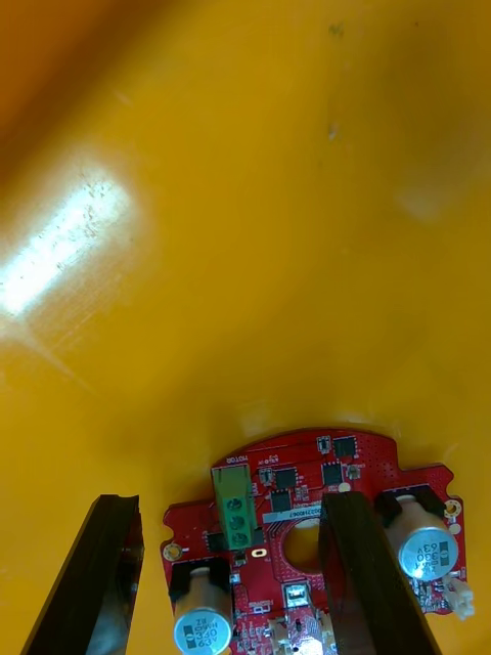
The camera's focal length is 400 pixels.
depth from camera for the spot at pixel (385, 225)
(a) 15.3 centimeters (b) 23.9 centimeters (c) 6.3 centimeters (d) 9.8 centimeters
d
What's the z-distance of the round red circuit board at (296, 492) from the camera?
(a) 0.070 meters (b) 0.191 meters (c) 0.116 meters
c
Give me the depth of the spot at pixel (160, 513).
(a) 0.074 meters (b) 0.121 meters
b
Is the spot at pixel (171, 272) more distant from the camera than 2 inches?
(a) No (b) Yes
b
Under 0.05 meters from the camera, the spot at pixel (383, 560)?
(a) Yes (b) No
b
